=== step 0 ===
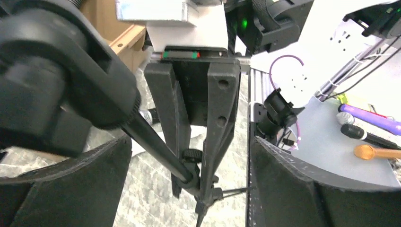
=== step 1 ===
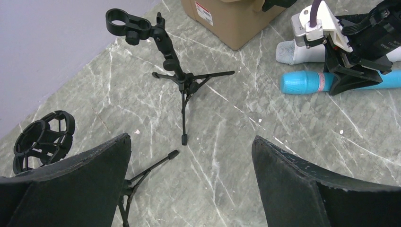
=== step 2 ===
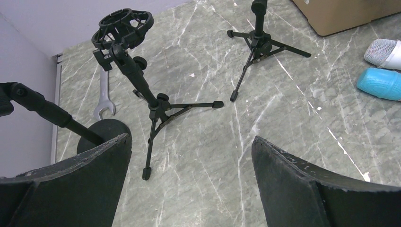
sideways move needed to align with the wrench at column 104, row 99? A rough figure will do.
For the wrench at column 104, row 99: 214 millimeters left.

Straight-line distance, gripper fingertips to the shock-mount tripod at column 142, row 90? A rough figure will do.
It's 183 millimeters.

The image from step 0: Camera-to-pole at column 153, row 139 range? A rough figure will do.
It's about 108 millimeters away.

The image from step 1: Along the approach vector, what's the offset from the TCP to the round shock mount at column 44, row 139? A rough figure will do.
About 54 millimeters, forward only.

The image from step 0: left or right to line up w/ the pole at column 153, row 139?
Left, that's it.

